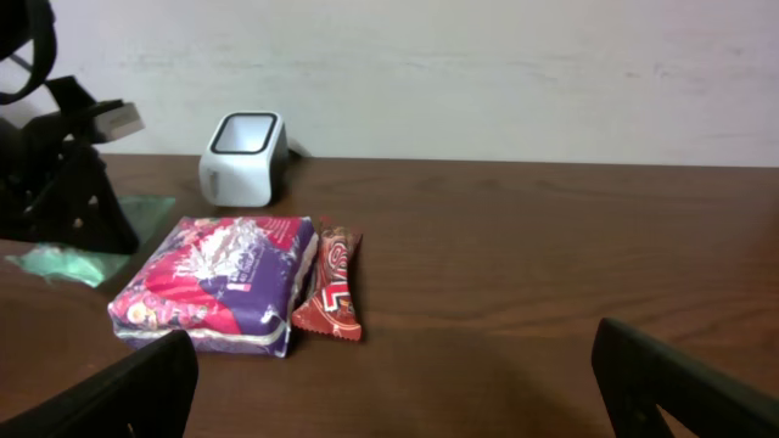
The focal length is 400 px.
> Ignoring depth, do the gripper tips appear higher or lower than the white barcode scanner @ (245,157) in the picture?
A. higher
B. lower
B
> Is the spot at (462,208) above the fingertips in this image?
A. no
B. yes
B
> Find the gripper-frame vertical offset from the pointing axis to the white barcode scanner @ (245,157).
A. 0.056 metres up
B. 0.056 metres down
B
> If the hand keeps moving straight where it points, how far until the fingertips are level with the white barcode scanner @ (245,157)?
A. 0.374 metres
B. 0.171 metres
A
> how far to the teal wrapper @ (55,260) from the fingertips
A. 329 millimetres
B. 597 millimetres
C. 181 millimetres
A
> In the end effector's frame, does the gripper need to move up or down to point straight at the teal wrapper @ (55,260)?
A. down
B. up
A
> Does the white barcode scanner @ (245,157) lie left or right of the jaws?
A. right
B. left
B
